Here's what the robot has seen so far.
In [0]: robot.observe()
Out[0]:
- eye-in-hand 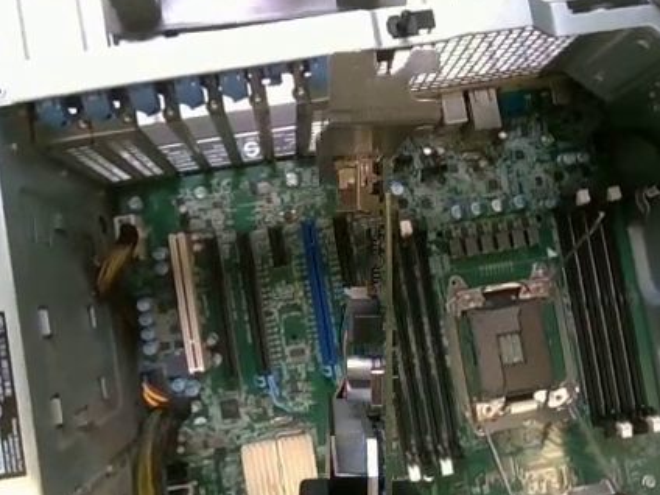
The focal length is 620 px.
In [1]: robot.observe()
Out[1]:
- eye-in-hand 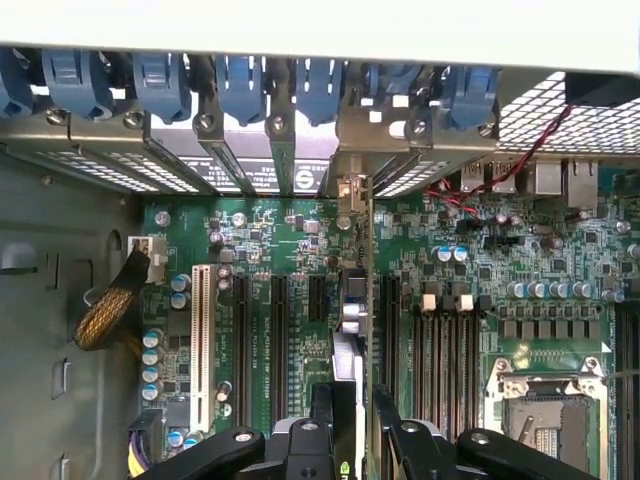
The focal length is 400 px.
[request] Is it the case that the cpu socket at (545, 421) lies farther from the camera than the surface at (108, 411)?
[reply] Yes.
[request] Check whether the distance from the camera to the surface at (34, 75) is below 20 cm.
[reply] Yes.
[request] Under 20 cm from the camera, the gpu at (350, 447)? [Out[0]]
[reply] Yes.
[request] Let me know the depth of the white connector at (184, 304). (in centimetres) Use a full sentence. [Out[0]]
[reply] Looking through the camera, the white connector at (184, 304) is about 37.1 cm away.
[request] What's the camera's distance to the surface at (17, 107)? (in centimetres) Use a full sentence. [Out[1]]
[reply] The depth of the surface at (17, 107) is 10.0 cm.
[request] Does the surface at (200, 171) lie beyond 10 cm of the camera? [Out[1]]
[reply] Yes.
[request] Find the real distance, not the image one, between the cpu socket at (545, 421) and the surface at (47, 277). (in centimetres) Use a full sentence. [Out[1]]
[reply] The direct distance between the cpu socket at (545, 421) and the surface at (47, 277) works out to 26.3 cm.
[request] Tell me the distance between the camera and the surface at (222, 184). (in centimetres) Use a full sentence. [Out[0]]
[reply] Relative to the camera, the surface at (222, 184) sits at a depth of 39.3 cm.
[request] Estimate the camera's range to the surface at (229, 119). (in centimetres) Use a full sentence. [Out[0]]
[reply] The image puts the surface at (229, 119) at a depth of 29.6 cm.
